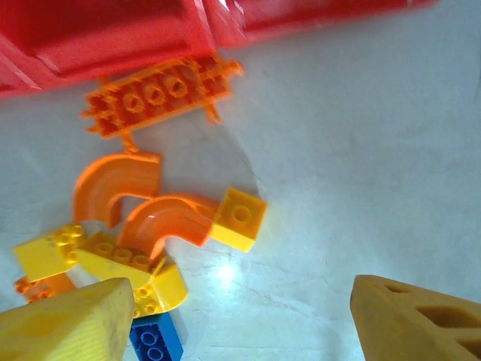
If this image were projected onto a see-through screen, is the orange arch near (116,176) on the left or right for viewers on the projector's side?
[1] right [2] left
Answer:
[2]
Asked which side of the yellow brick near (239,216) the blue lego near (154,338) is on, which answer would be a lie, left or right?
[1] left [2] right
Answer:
[2]
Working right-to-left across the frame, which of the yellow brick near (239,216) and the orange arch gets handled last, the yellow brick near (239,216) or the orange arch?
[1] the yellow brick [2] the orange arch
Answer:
[2]
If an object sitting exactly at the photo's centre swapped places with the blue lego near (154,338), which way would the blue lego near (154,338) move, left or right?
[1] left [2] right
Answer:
[2]
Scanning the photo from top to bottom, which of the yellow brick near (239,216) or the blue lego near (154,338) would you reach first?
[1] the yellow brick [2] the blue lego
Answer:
[1]
